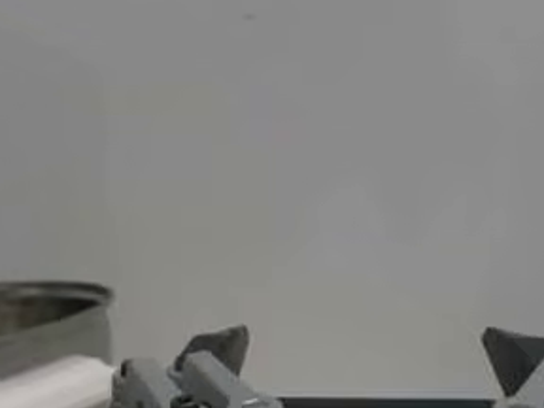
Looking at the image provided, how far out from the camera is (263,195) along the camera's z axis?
25.46 inches

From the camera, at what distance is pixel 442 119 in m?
0.59

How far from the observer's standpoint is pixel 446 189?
0.59 m

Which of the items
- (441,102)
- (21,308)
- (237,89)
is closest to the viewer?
(21,308)

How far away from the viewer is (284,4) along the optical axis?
628 millimetres

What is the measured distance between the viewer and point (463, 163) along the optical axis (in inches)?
23.14

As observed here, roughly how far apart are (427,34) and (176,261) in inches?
13.62

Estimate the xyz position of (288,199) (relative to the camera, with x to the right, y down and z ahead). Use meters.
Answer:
(0.018, -0.005, 0.640)

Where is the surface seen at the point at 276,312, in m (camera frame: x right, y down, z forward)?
(0.006, 0.111, 0.645)

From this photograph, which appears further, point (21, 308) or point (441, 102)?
point (441, 102)

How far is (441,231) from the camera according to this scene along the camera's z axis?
0.60 m

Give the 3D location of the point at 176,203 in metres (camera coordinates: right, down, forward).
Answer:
(-0.098, -0.001, 0.674)

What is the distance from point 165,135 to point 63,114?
4.73 inches

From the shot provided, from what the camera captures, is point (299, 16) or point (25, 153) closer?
point (299, 16)

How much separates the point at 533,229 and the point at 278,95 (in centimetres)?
28.2

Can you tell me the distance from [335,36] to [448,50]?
0.11 meters

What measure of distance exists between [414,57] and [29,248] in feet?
1.53

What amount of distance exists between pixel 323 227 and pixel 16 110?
0.37 metres

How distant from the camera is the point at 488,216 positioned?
0.58m

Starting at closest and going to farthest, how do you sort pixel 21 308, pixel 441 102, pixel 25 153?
pixel 21 308 → pixel 441 102 → pixel 25 153

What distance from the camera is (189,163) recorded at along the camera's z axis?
0.67 metres

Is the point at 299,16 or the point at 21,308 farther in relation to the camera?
the point at 299,16

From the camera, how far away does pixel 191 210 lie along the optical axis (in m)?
0.67
